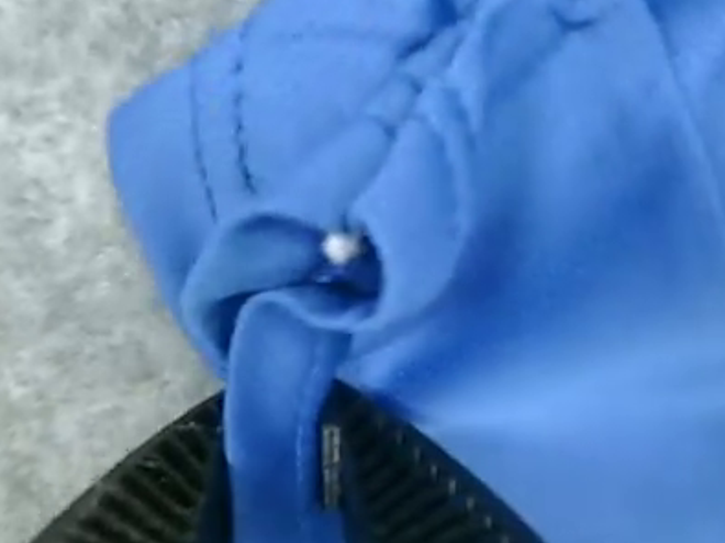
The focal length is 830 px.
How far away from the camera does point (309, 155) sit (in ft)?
0.342

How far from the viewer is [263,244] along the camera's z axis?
0.107 metres

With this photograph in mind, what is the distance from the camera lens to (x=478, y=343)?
11.8 cm

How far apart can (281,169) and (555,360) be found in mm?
48

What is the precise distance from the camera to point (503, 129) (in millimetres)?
105

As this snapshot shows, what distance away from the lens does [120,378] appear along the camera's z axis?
124 mm

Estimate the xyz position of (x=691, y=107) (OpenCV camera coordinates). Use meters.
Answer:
(0.040, -0.020, 0.104)

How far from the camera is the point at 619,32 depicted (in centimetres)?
10.1

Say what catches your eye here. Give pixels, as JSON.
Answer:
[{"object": "small white stud", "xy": [340, 250]}, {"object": "blue shirt", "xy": [602, 232]}]

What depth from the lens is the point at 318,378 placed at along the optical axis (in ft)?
0.382

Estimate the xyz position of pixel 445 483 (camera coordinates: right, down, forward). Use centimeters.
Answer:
(1.0, 2.7, 10.4)

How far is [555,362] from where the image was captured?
0.119 meters

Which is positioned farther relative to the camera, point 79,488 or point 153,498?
point 79,488

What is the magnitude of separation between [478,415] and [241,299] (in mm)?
39

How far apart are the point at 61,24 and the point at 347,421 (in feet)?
0.206
